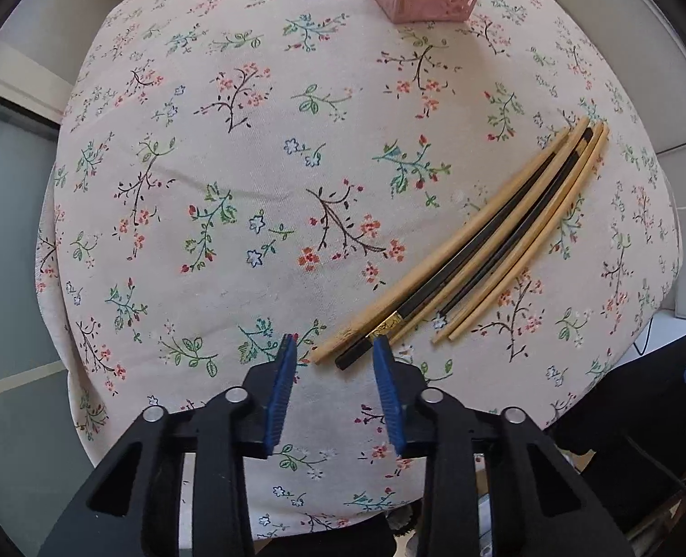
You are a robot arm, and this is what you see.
Along the viewing direction, how far away is the floral tablecloth seen at [229, 196]? No need to be exact. Don't use digits.
=> fourteen centimetres
Pixel [271, 444] is how far from the camera? No need to be exact. Don't use digits.
=> seven centimetres
Say the depth of pixel [547, 374]. No need to be exact. Don't use digits.
=> fifteen centimetres
How long would a straight line from pixel [547, 374] to the floral tablecloth seen at [229, 196] be? No need to be exact. Don't use digits.
=> twenty-three centimetres
Now find how far pixel [157, 300] is from pixel [341, 226]. No need to be exact. Don't use digits.
=> twelve centimetres
Along the viewing direction, how far away is pixel [205, 167]? No need to be exact. Don't use digits.
=> fourteen centimetres
what's the real distance pixel [434, 51] to pixel [271, 444]
No need to be exact. Don't use digits.
=> twenty-three centimetres
how far away is pixel [205, 167] from pixel [373, 214]
No need to be exact. Don't use digits.
=> ten centimetres
